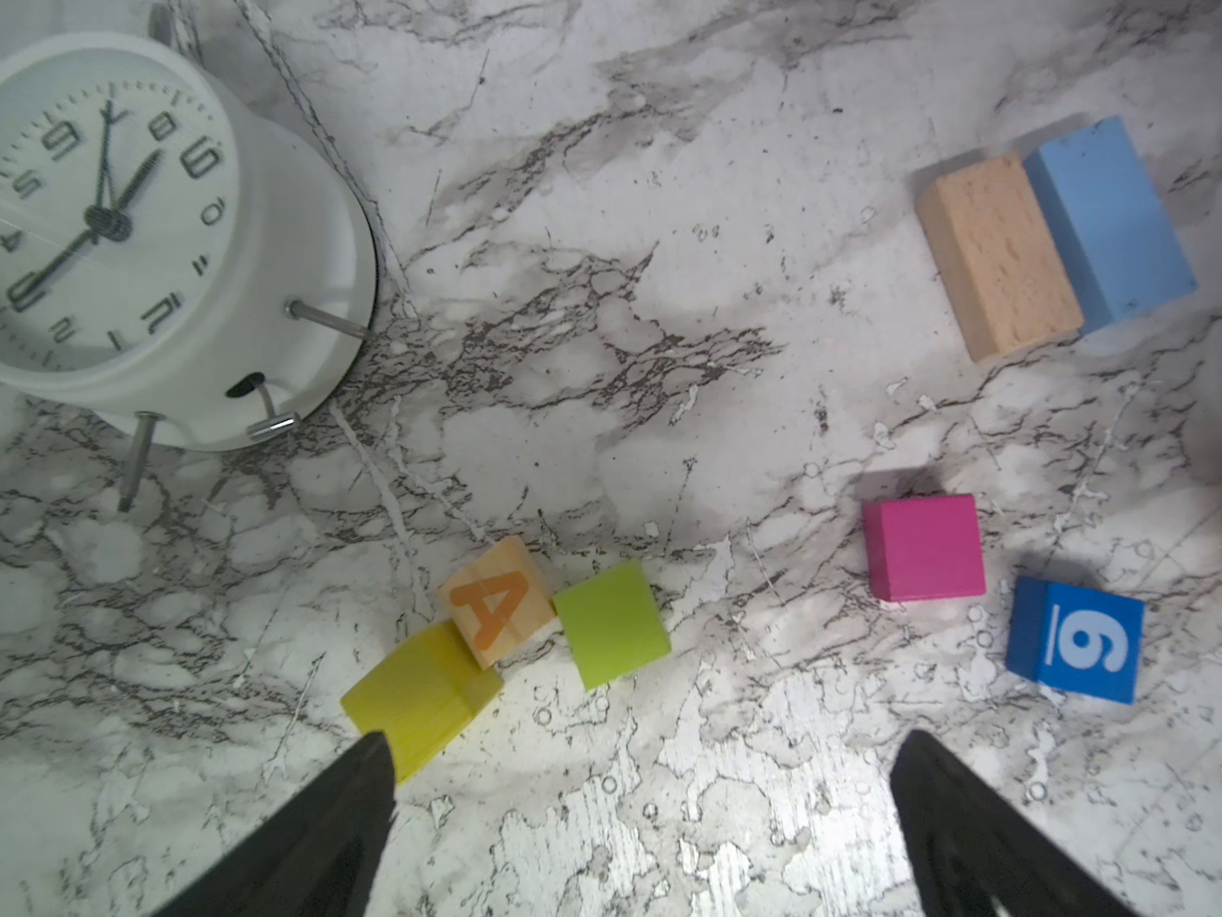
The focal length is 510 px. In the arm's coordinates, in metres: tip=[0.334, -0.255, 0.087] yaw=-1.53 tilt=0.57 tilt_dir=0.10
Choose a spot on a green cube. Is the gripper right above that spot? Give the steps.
Green cube: pixel (610, 623)
Where the gripper would land: (641, 667)
Gap right in the picture ≈ -0.010 m
Gap up in the picture ≈ 0.012 m
Picture right, in the arm's axes = (cos(yaw), sin(yaw)) = (cos(-1.53), sin(-1.53)) = (0.041, -0.999)
Picture up, in the arm's axes = (-sin(yaw), cos(yaw)) = (0.999, 0.041)
Move = gap right · picture right + gap up · picture up = -0.010 · (0.041, -0.999) + 0.012 · (0.999, 0.041) = (0.012, 0.010) m
Goal = tip + move = (0.334, -0.255) + (0.012, 0.010) = (0.346, -0.245) m
Length of the move = √(0.012² + 0.010²) = 0.016 m
Lined up (within 0.02 m)? 0.016 < 0.02, so yes
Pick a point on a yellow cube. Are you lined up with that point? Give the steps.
Yellow cube: pixel (415, 698)
Where the gripper would land: (641, 667)
Gap right in the picture ≈ -0.066 m
Gap up in the picture ≈ -0.005 m
Picture right, in the arm's axes = (cos(yaw), sin(yaw)) = (cos(-1.53), sin(-1.53)) = (0.041, -0.999)
Picture up, in the arm's axes = (-sin(yaw), cos(yaw)) = (0.999, 0.041)
Move = gap right · picture right + gap up · picture up = -0.066 · (0.041, -0.999) + (-0.005) · (0.999, 0.041) = (-0.008, 0.066) m
Goal = tip + move = (0.334, -0.255) + (-0.008, 0.066) = (0.326, -0.189) m
Length of the move = √((-0.008)² + 0.066²) = 0.066 m
Lined up (within 0.02 m)? 0.066 ≥ 0.02, so no
